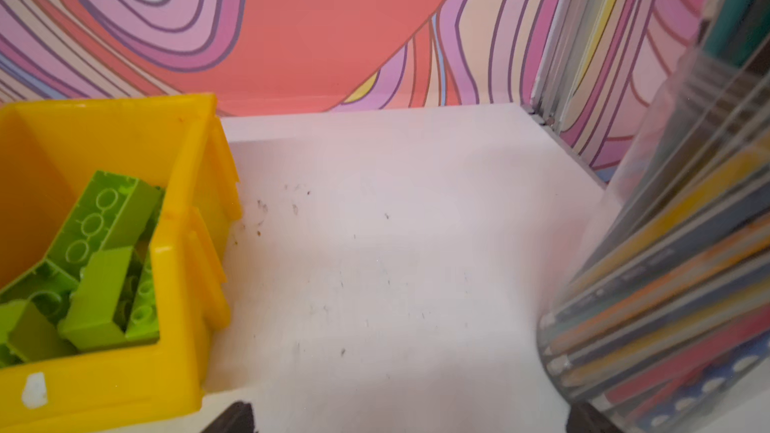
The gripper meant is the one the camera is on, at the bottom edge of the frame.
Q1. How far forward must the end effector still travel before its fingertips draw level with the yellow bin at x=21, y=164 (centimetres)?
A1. 13.4 cm or so.

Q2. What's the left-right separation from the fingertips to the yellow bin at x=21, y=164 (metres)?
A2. 0.224 m left or so.

